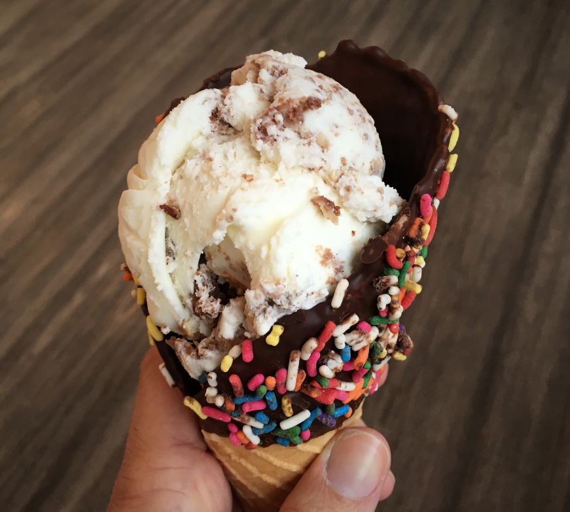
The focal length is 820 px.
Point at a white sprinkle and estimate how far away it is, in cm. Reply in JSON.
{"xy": [292, 370], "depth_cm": 16.7}
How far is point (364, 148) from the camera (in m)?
0.171
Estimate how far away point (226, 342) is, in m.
0.171
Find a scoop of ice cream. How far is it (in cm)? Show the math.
Position in the image: (252, 203)
Opposite edges: (161, 325), (339, 85)
Size in pixels = sqrt((339 - 161)^2 + (325 - 85)^2) = 299 px
True size ≈ 6.1 cm
Depth = focal length * true size / size in pixels = 820 * 6.1 / 299 = 16.7 cm
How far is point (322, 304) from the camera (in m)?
0.161
